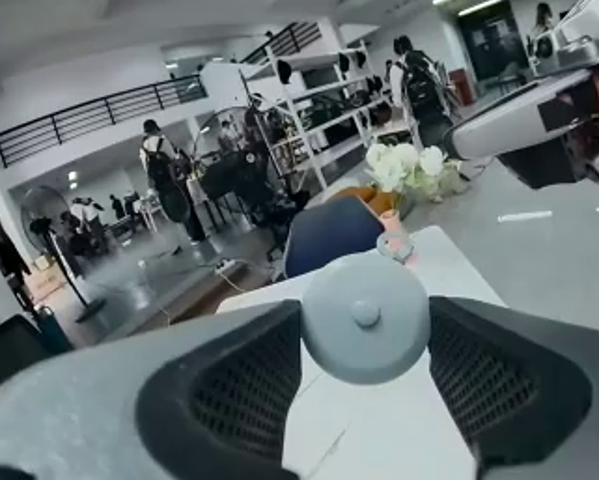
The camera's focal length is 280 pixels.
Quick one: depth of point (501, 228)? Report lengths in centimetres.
Approximately 166.8 cm.

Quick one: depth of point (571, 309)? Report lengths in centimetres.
Approximately 95.8 cm.

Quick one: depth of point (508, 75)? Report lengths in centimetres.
Approximately 406.5 cm.

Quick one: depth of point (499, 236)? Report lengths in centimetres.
Approximately 163.1 cm.

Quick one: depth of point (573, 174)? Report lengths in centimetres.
Approximately 16.0 cm.

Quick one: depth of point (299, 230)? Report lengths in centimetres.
Approximately 115.9 cm.

